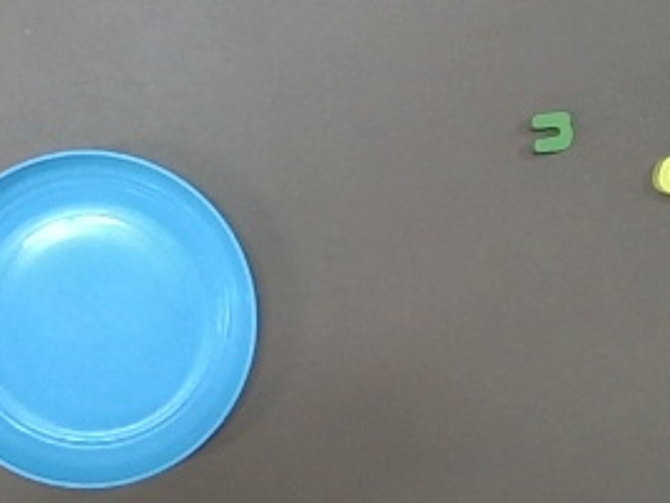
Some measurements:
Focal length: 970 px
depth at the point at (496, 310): 613mm
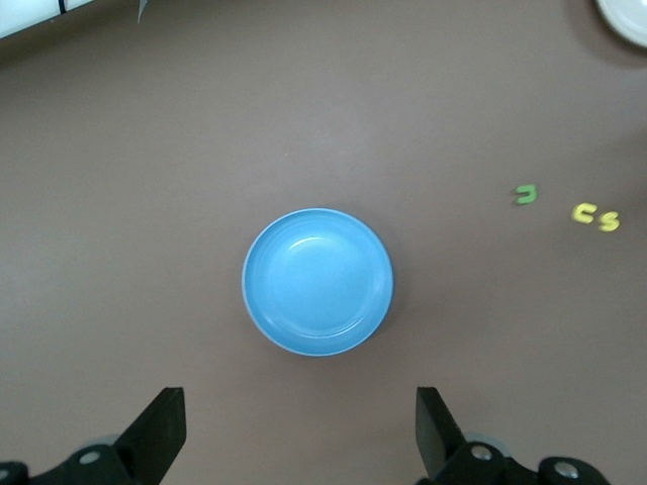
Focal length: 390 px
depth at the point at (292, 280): 535mm
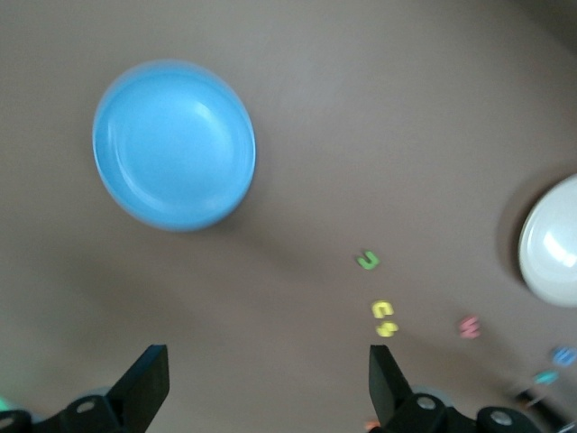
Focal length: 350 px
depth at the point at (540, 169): 493mm
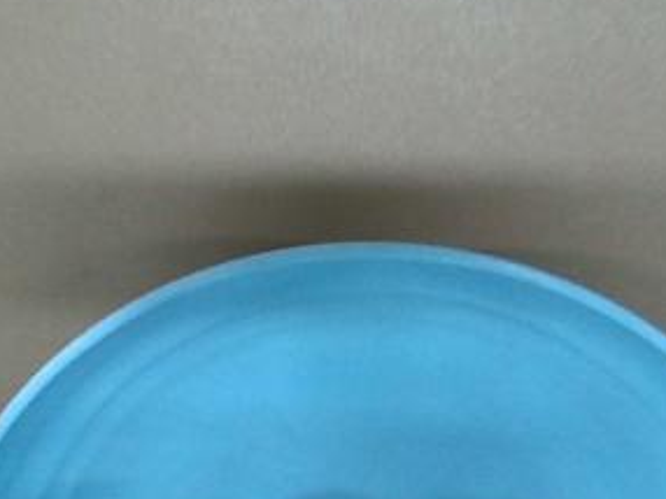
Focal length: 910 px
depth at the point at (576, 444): 194mm
